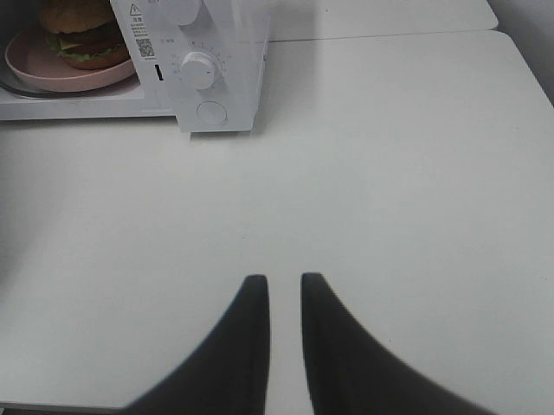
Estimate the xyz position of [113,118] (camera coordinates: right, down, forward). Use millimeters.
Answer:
(-227, -101, 603)

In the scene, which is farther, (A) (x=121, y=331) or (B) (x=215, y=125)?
(B) (x=215, y=125)

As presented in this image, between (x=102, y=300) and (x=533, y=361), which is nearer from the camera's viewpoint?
(x=533, y=361)

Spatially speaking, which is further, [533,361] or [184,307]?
[184,307]

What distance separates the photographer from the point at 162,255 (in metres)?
0.438

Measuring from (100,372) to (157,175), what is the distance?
0.229m

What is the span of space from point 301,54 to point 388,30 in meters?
0.153

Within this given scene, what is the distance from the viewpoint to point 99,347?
0.377 metres

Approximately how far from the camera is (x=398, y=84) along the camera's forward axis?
2.001 feet

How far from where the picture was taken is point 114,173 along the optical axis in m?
0.527

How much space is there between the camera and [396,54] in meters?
0.665

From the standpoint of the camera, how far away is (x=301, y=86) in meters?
0.626

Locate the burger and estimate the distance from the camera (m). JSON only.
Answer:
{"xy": [82, 29], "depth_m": 0.523}

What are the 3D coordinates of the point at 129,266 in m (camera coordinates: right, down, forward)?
(-0.147, 0.075, 0.432)

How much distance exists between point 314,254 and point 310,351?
1.064ft

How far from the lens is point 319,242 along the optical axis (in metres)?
0.433

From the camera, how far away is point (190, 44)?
1.482 ft

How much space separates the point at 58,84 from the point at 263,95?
261mm
